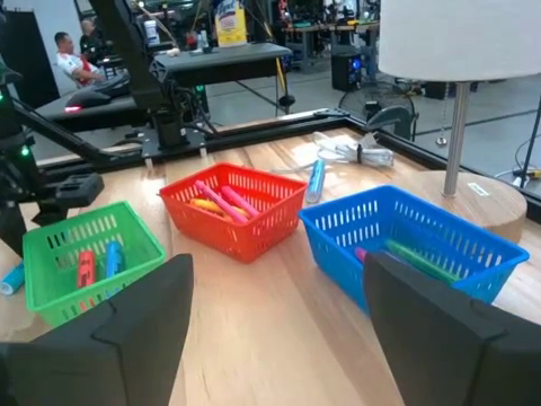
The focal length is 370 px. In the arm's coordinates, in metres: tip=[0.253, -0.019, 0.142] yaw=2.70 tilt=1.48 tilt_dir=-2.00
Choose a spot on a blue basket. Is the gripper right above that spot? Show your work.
Blue basket: pixel (380, 214)
Where the gripper would land: below the image
Gap right in the image ≈ 0.117 m
Gap up in the image ≈ 0.255 m
Image right, in the arm's axes = (cos(yaw), sin(yaw)) = (cos(2.70), sin(2.70)) = (-0.904, 0.427)
Image up, in the arm's axes = (-sin(yaw), cos(yaw)) = (-0.427, -0.904)
Move = gap right · image right + gap up · image up = 0.117 · (-0.904, 0.427) + 0.255 · (-0.427, -0.904) = (-0.215, -0.181) m
New position = tip + move = (0.253, -0.019) + (-0.215, -0.181) = (0.038, -0.200) m
Length of the move = √((-0.215)² + (-0.181)²) = 0.281 m
Lined up (within 0.02 m)? 0.281 ≥ 0.02, so no
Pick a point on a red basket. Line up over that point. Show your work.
Red basket: pixel (273, 192)
Where the gripper would land: below the image
Gap right in the image ≈ 0.008 m
Gap up in the image ≈ 0.325 m
Image right, in the arm's axes = (cos(yaw), sin(yaw)) = (cos(2.70), sin(2.70)) = (-0.904, 0.427)
Image up, in the arm's axes = (-sin(yaw), cos(yaw)) = (-0.427, -0.904)
Move = gap right · image right + gap up · image up = 0.008 · (-0.904, 0.427) + 0.325 · (-0.427, -0.904) = (-0.146, -0.290) m
New position = tip + move = (0.253, -0.019) + (-0.146, -0.290) = (0.107, -0.309) m
Length of the move = √((-0.146)² + (-0.290)²) = 0.325 m
Lined up to begin with (within 0.02 m)? 0.325 ≥ 0.02, so no
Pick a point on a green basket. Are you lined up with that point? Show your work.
Green basket: pixel (54, 243)
Where the gripper would land: below the image
Gap right in the image ≈ -0.241 m
Gap up in the image ≈ 0.254 m
Image right, in the arm's axes = (cos(yaw), sin(yaw)) = (cos(2.70), sin(2.70)) = (-0.904, 0.427)
Image up, in the arm's axes = (-sin(yaw), cos(yaw)) = (-0.427, -0.904)
Move = gap right · image right + gap up · image up = -0.241 · (-0.904, 0.427) + 0.254 · (-0.427, -0.904) = (0.109, -0.333) m
New position = tip + move = (0.253, -0.019) + (0.109, -0.333) = (0.362, -0.352) m
Length of the move = √(0.109² + (-0.333)²) = 0.350 m
Lined up (within 0.02 m)? 0.350 ≥ 0.02, so no
